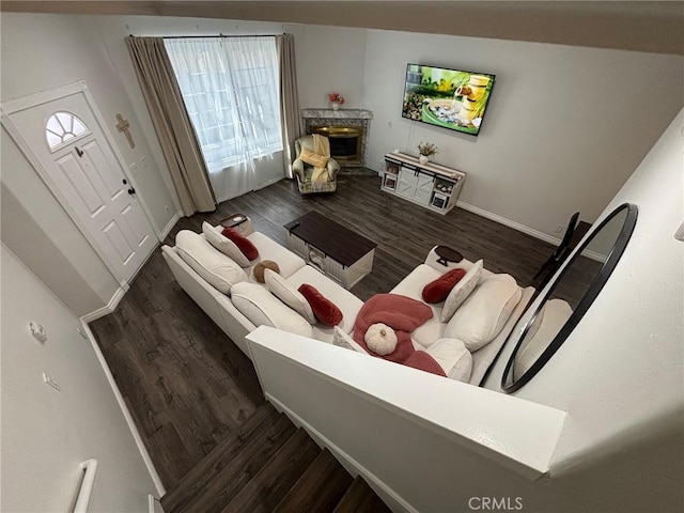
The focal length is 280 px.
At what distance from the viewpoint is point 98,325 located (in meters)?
2.79

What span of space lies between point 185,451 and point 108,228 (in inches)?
90.7

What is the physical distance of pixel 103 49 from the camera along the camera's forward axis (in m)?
2.89

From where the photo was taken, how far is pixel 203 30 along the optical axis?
3457 millimetres

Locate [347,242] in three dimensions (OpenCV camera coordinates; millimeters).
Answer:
(66, -163, 3211)

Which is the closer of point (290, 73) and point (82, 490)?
point (82, 490)

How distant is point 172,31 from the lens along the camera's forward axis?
10.7 ft

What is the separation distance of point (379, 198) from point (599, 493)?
4549 mm

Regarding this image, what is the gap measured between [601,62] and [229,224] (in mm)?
4234

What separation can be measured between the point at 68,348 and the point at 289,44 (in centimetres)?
444

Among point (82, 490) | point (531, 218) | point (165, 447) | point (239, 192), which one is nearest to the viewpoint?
point (82, 490)

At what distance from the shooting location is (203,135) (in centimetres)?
402

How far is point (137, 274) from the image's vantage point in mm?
3338

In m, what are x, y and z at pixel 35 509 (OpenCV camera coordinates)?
(-0.96, 0.79, 0.89)

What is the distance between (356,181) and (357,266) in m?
2.59

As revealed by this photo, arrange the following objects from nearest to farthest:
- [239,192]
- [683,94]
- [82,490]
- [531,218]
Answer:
[82,490]
[683,94]
[531,218]
[239,192]

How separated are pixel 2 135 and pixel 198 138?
2.06 metres

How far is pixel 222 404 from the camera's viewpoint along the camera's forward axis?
228 cm

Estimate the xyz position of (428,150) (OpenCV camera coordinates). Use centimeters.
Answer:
(131, -162, 433)

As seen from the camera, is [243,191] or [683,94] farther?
[243,191]

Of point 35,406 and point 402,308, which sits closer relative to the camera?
point 35,406

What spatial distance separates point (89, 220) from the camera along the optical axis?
2.70m

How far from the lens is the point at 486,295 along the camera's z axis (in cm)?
209
